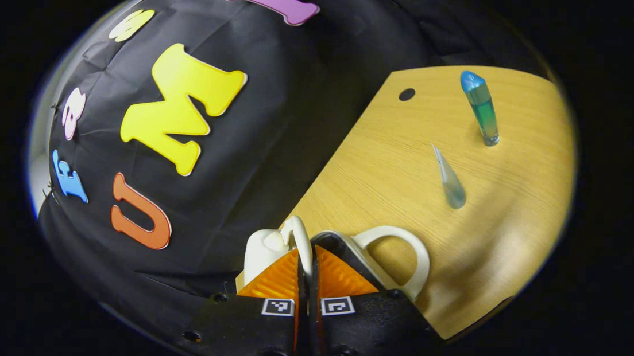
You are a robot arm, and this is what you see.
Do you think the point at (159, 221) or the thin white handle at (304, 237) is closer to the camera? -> The thin white handle at (304, 237)
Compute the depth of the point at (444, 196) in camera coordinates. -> 247 mm
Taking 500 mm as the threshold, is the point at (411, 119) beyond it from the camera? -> No
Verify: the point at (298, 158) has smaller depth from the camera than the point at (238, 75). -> No
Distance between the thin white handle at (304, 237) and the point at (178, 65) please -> 543 mm
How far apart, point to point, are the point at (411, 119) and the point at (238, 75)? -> 448 mm
